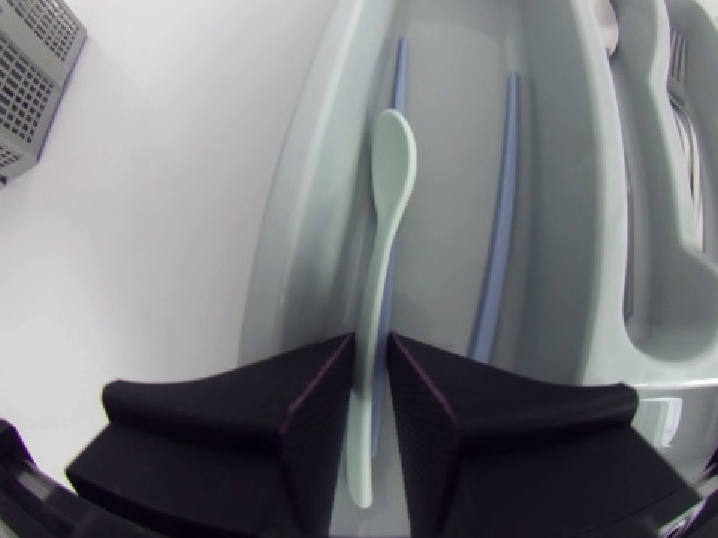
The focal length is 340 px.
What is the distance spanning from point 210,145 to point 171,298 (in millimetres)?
70

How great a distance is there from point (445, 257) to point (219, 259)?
0.087 metres

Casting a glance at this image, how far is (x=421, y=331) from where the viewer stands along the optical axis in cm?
11.7

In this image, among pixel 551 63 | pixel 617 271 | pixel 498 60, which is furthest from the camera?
pixel 498 60

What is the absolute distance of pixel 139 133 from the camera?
5.63 inches

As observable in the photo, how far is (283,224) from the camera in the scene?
0.077 m

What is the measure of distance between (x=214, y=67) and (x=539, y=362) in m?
0.196

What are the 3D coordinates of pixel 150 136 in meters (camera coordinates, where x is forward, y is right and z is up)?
(0.142, -0.109, 0.066)

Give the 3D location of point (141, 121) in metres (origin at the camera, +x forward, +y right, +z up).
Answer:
(0.144, -0.120, 0.078)

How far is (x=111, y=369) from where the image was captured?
4.90 inches

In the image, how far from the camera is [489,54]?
134 millimetres

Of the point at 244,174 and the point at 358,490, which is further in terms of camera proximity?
the point at 244,174

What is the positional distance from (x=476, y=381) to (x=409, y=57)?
5.70 inches

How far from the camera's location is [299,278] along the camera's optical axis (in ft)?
0.267

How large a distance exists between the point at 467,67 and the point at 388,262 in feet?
0.339

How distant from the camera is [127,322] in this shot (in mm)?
127

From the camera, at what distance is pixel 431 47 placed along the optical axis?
137 millimetres

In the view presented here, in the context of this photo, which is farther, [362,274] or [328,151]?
[362,274]

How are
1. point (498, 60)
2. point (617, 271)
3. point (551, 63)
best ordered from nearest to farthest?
1. point (617, 271)
2. point (551, 63)
3. point (498, 60)

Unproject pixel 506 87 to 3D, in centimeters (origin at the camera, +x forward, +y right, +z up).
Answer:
(13.1, 6.8, 8.4)

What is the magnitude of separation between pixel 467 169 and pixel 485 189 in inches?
0.42

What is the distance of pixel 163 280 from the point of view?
12.9 centimetres

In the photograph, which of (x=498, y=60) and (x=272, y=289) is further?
(x=498, y=60)
